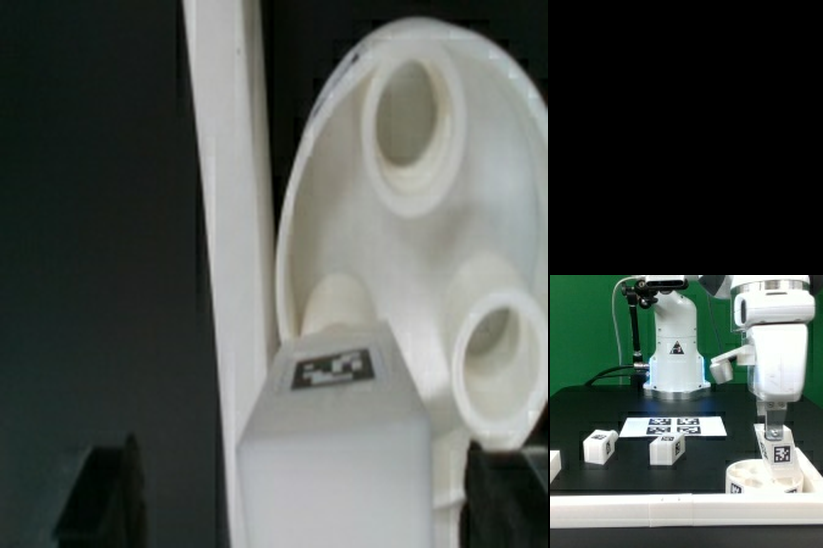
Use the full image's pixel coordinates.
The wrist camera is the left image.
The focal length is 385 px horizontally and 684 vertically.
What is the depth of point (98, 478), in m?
0.074
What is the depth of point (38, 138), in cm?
18.4
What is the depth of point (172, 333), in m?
0.193
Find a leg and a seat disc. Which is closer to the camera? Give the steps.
Leg: pixel (343, 436), depth ≈ 7.1 cm
Seat disc: pixel (429, 245), depth ≈ 15.6 cm
Comparison: 7.1 < 15.6
Answer: leg
